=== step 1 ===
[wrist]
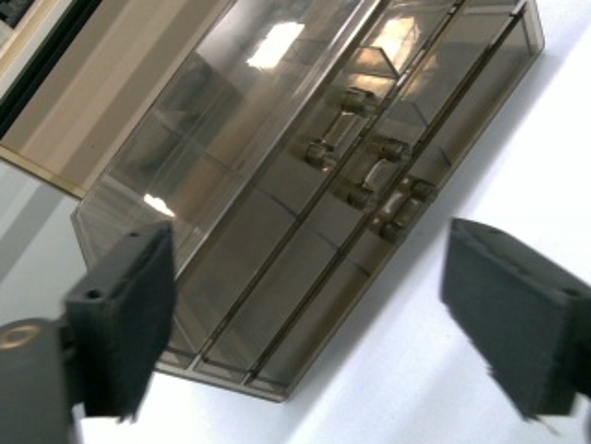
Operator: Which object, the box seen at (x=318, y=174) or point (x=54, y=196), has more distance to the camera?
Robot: point (x=54, y=196)
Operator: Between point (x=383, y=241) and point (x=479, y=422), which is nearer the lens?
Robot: point (x=479, y=422)
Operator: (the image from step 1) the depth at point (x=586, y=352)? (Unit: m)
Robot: 0.069
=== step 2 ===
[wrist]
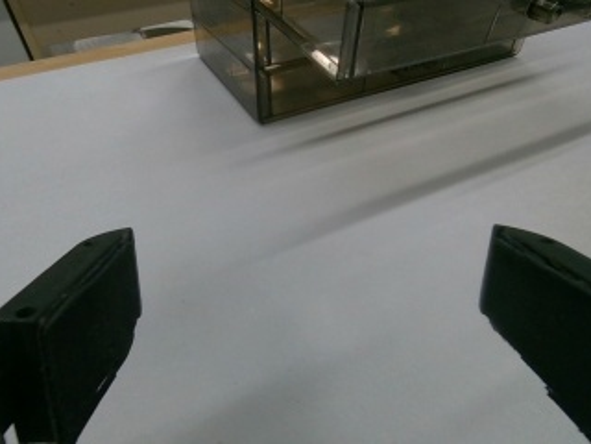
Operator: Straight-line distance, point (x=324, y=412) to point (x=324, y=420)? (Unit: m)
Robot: 0.003
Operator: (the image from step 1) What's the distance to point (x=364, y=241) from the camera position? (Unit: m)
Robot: 0.201
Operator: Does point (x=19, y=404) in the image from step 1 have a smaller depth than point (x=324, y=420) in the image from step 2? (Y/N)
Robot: Y
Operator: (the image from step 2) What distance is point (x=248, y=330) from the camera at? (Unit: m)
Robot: 0.156
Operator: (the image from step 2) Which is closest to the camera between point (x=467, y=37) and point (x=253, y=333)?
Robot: point (x=253, y=333)
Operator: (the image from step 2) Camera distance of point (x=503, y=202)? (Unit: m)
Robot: 0.212
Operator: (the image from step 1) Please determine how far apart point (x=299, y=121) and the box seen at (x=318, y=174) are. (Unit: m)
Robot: 0.026
